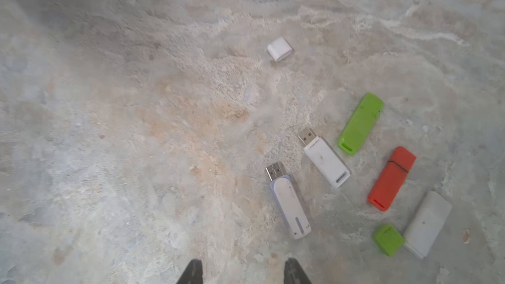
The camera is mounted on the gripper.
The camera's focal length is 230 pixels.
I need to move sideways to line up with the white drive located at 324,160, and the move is 7.1 cm right.
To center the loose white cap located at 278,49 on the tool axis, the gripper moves 3.4 cm right and 6.3 cm up.
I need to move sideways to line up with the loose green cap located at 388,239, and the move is 12.2 cm right.
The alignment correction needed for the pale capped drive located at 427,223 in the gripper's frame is 16.2 cm right and 6.2 cm down.
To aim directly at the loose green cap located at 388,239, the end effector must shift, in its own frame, down.
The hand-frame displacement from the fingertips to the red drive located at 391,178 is 13.1 cm right, 3.0 cm down and 10.3 cm forward.
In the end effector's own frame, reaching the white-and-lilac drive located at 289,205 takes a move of 3.7 cm right, 4.1 cm down and 8.2 cm forward.
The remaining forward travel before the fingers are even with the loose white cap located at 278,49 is 17.2 cm.
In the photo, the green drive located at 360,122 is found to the right of the gripper.
